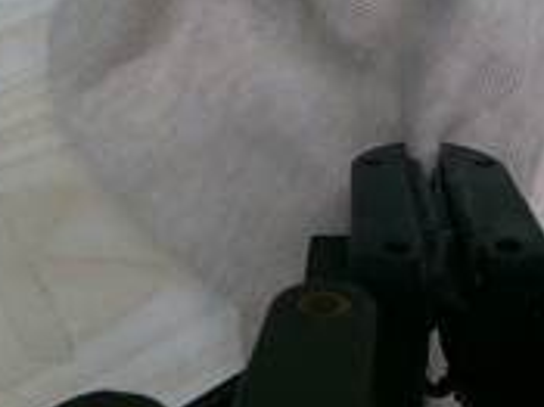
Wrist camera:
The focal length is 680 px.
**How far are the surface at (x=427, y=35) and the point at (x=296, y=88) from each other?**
2.2 centimeters

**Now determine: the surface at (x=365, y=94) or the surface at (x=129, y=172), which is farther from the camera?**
the surface at (x=129, y=172)

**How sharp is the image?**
Somewhat blurry and low in detail.

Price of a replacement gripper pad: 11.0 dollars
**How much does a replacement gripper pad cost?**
11.0 dollars

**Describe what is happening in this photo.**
A black two-fingered gripper is at the lower right, with its fingers pinching a piece of greyish-beige fabric. The fabric fills much of the upper part of the view and lies over a pale surface with a faint wood-like pattern.

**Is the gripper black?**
Yes, the gripper is black.

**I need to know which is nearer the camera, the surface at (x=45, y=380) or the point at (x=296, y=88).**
the point at (x=296, y=88)

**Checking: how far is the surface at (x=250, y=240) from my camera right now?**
12.1 centimeters

